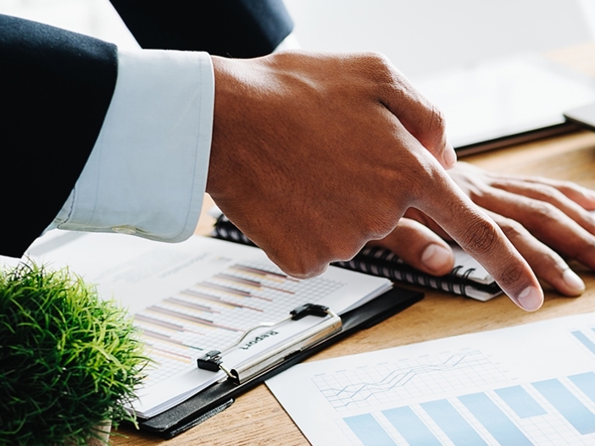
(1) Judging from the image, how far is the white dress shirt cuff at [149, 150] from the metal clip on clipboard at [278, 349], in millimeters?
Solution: 123 mm
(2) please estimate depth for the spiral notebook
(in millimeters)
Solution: 876 mm
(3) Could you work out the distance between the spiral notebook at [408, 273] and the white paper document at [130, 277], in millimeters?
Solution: 148 mm
